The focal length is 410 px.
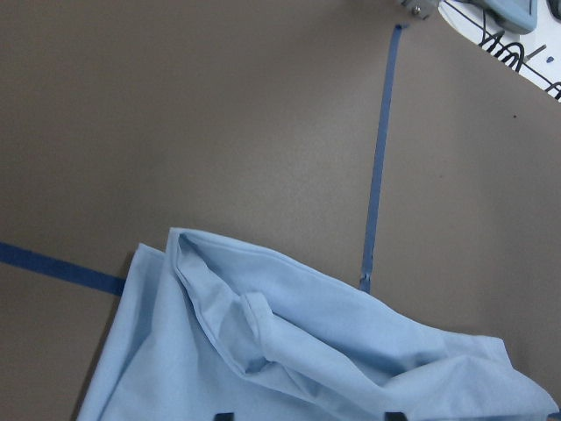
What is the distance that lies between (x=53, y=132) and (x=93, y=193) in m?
0.04

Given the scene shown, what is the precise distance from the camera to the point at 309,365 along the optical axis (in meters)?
0.26

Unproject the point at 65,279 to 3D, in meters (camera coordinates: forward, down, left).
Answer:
(0.227, 0.037, 0.120)

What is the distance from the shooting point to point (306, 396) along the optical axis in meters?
0.26

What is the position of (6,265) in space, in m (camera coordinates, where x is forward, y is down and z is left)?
(0.217, 0.028, 0.146)

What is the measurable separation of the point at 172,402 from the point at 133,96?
19.6 centimetres

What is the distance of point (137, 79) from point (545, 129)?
19.39 inches

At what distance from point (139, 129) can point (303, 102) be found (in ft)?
0.46

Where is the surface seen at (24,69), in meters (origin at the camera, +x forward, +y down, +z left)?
(0.251, -0.089, 0.159)

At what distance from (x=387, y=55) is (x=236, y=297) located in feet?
0.97

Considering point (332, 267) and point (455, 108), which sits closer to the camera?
point (332, 267)

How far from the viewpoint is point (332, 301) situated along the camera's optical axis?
0.28 meters

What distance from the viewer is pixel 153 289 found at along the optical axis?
24.4 cm

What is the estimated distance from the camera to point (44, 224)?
231 mm

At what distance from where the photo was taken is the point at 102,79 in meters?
0.27

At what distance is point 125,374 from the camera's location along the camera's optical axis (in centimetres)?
22.5

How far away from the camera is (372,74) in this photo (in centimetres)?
39.5

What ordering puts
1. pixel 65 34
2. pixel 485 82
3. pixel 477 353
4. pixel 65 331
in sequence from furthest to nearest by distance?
pixel 485 82, pixel 477 353, pixel 65 34, pixel 65 331

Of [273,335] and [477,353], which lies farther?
[477,353]

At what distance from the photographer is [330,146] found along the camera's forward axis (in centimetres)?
34.3

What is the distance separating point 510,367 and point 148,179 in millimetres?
335

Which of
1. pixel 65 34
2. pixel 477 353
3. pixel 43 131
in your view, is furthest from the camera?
pixel 477 353

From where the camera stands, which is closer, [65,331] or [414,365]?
[65,331]
